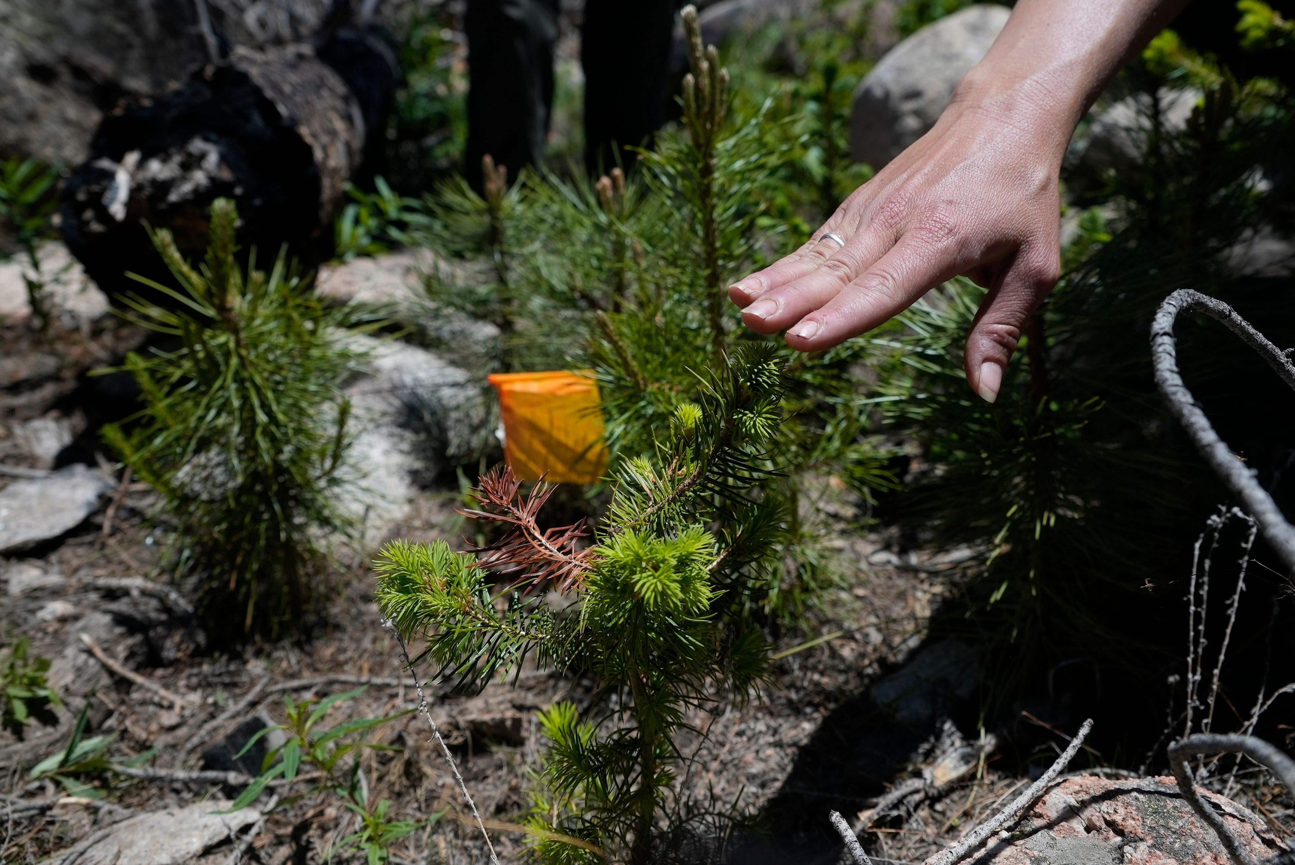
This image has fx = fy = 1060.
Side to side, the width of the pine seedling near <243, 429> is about 7.3 inches.
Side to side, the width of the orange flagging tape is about 3.1 inches.
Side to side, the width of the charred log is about 8.8 inches.
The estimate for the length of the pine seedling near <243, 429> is 13.4 inches.
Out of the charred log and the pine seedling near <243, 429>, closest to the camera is the pine seedling.
